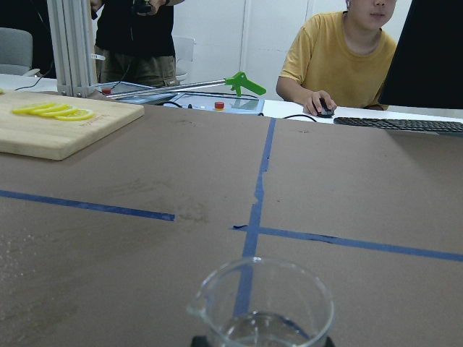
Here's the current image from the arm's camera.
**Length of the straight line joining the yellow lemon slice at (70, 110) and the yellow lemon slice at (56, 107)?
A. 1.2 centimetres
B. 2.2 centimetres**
B

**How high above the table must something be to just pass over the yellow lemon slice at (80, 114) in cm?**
2.1 centimetres

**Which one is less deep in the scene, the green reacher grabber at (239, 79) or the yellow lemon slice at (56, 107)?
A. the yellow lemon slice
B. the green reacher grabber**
A

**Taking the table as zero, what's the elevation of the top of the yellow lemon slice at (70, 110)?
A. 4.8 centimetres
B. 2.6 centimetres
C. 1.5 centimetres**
B

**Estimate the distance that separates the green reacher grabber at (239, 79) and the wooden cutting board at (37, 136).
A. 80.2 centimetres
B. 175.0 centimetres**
A

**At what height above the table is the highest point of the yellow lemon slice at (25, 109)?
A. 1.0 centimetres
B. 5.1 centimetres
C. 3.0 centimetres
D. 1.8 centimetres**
C

